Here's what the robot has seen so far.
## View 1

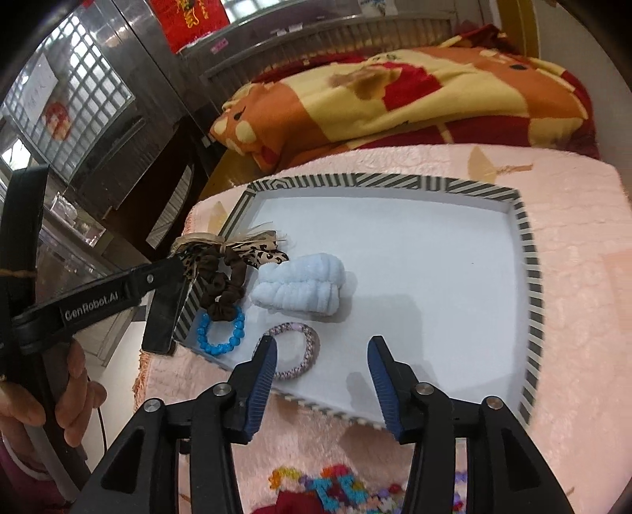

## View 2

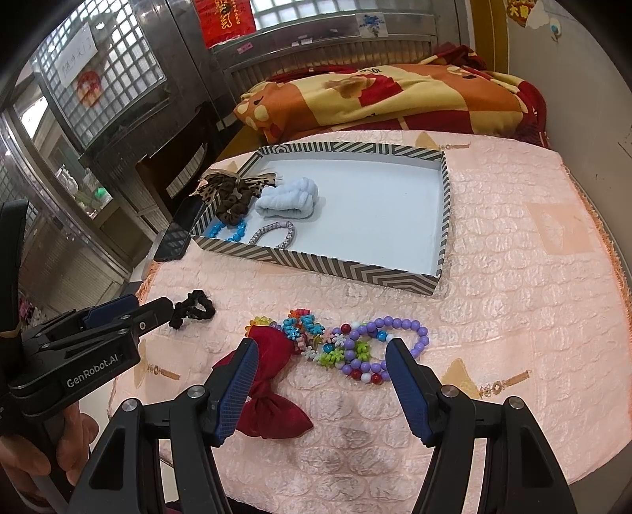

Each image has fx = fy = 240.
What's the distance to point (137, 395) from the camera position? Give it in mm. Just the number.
233
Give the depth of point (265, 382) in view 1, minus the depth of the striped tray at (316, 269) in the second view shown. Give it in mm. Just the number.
-167
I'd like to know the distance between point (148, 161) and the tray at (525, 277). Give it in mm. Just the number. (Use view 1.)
950
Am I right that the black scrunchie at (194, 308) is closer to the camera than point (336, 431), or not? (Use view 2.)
no
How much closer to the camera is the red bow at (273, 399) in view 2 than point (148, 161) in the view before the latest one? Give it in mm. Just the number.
403
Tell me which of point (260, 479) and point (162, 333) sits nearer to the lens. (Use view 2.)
point (260, 479)
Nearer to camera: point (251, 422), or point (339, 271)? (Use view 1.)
point (251, 422)
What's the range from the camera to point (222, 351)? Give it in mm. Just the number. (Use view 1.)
229
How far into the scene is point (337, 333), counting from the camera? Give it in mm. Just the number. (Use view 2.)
221
